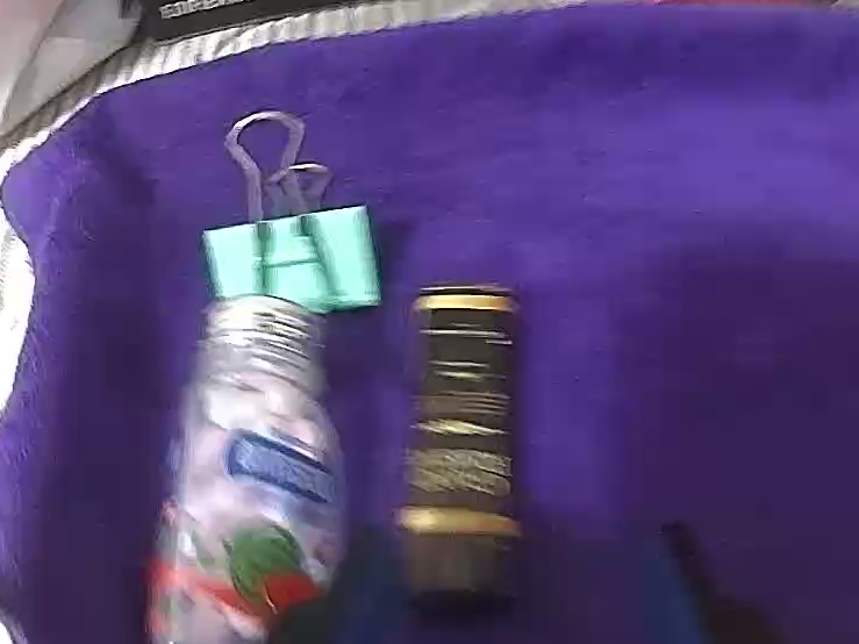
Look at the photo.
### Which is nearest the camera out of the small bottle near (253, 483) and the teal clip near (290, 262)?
The small bottle

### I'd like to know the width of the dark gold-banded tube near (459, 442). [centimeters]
Around 2.4 centimeters

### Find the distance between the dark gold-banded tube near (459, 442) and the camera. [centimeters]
Around 15.7 centimeters

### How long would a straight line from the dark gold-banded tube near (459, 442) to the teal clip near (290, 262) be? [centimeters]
Around 6.5 centimeters

